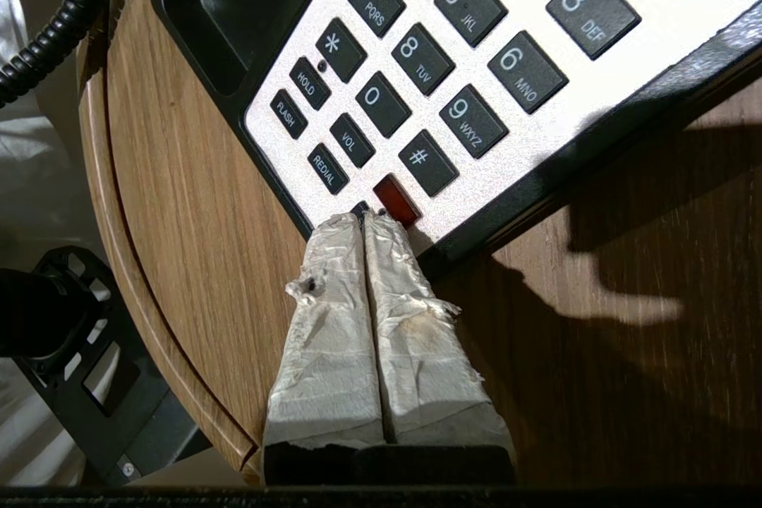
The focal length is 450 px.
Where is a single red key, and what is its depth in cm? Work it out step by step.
Location: (396, 200)
Opposite edges: (381, 181), (412, 224)
Span in pixels = sqrt((412 - 381)^2 + (224 - 181)^2) = 53 px
Actual span ≈ 1.5 cm
Distance = focal length * actual span / span in pixels = 450 * 1.5 / 53 = 12.7 cm
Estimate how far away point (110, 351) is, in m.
0.471
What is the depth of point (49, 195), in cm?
50.1
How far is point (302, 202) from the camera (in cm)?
15.1
